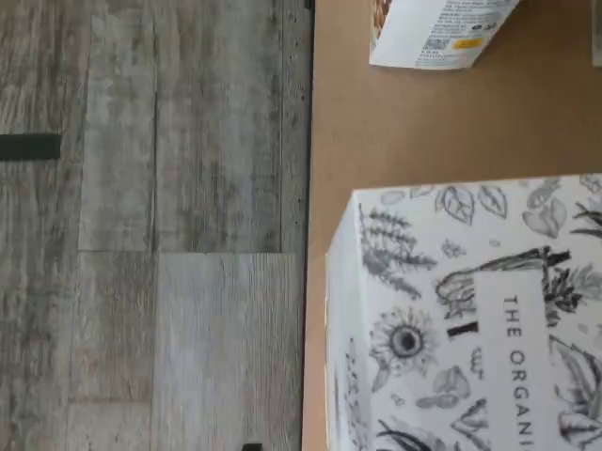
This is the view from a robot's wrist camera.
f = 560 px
[request] Work out whether the spot at pixel 547,31 or the spot at pixel 534,279 is the more distant one.
[reply] The spot at pixel 547,31, by depth.
[request] Work out whether the bottom shelf at pixel 423,123 or the spot at pixel 533,396 is the more distant one.
[reply] The bottom shelf at pixel 423,123, by depth.
[request] Work out whether the spot at pixel 555,247 or the spot at pixel 134,354 is the more distant one.
[reply] The spot at pixel 134,354, by depth.
[request] How far into the scene is the spot at pixel 26,241, counting from the camera?
[reply] Looks like 38.2 centimeters.
[request] Can you tell how far the spot at pixel 298,274 is from the camera?
[reply] About 38.5 centimeters.
[request] How far is the bottom shelf at pixel 423,123 located from the spot at pixel 555,247?
[reply] Around 20.5 centimeters, point to point.
